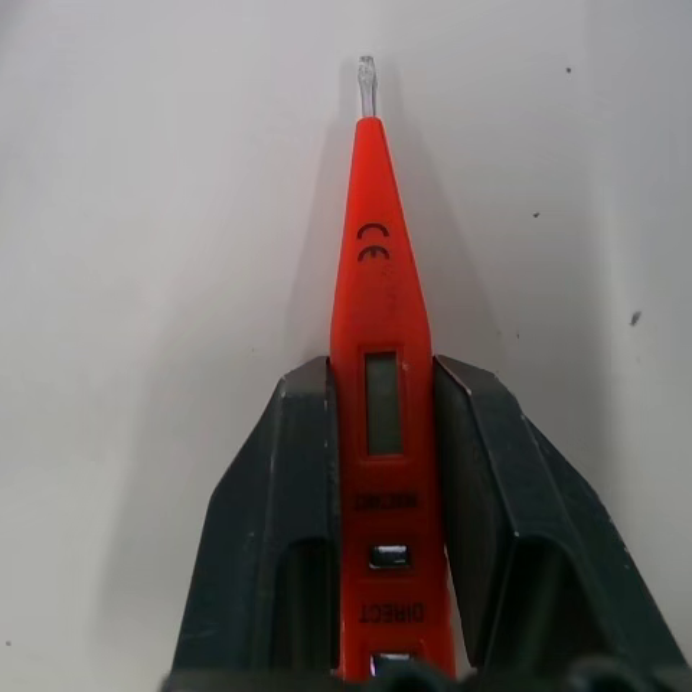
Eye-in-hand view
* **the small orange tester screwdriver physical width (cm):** 1.5
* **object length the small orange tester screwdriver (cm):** 9.0
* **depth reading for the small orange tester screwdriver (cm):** 8.7
